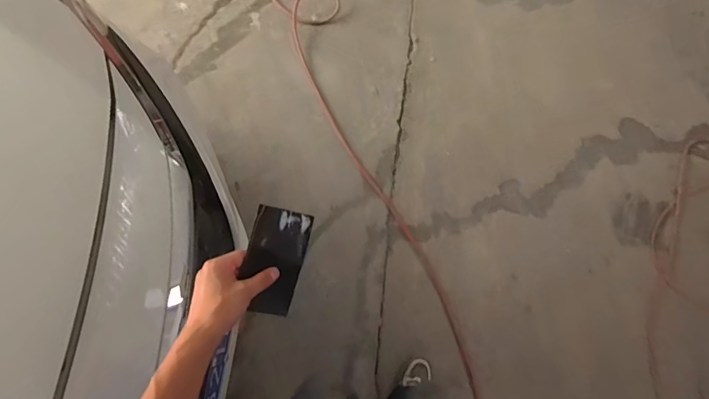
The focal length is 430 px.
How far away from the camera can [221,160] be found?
1.56m

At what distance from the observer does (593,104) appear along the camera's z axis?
166.1cm

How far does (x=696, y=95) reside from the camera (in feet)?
5.94

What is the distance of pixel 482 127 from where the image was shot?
64.95 inches

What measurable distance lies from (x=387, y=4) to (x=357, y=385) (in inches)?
58.10

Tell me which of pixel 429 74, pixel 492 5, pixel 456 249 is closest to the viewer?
pixel 456 249

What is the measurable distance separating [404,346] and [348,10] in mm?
1326

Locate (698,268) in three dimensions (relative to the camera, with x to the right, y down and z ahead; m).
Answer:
(1.277, 0.256, 1.594)

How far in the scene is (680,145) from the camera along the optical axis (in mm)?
1640

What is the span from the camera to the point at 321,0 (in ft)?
5.77

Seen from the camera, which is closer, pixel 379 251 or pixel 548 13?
pixel 379 251

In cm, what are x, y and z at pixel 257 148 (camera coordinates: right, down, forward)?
(-35.9, -18.9, 159.7)

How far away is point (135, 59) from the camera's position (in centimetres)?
100.3

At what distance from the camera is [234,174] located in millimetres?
1555

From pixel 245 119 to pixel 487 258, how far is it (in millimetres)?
1036

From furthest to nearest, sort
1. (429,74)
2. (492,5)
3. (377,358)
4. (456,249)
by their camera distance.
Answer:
(492,5) → (429,74) → (456,249) → (377,358)

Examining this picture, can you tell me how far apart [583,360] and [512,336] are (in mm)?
245

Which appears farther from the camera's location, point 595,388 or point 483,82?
point 483,82

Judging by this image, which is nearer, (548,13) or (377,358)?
(377,358)

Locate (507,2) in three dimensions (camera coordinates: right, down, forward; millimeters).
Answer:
(684, -879, 1914)

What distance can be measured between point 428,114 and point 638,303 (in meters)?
1.01

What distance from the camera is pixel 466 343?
1446mm

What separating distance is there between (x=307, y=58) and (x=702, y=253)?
167.7 centimetres
